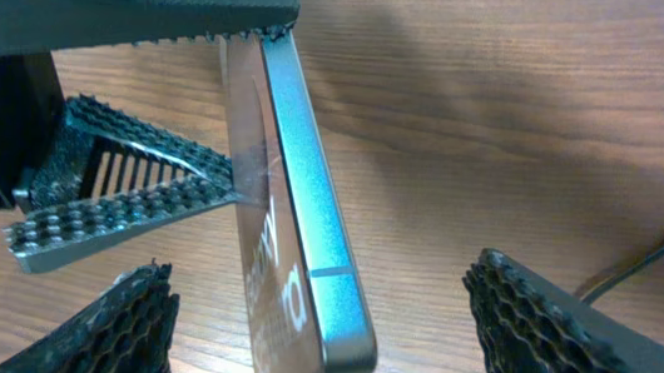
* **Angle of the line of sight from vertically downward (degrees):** 17
